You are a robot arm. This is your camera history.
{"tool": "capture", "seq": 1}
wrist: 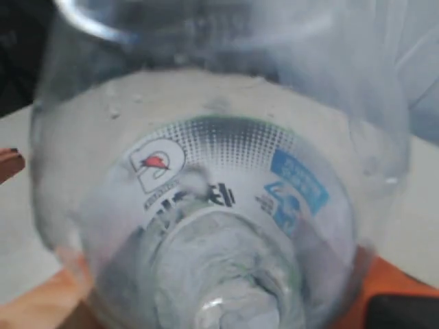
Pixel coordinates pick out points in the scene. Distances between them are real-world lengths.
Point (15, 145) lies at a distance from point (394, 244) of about 26.7 inches.
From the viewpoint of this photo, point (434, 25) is 21.9 inches away.
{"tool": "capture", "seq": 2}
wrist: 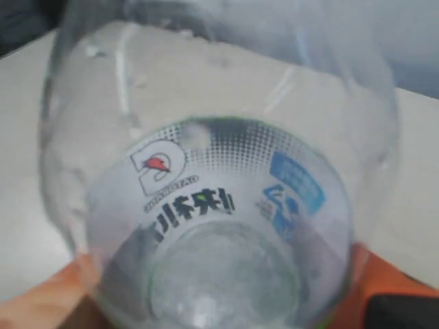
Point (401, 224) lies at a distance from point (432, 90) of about 12.5 inches.
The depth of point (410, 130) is 21.1 inches.
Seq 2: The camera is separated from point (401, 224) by 16.5 inches.
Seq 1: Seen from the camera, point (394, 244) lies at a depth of 17.8 inches.
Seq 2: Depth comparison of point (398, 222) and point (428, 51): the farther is point (428, 51).
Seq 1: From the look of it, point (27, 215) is 21.0 inches from the camera.
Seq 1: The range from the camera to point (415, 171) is 21.2 inches.
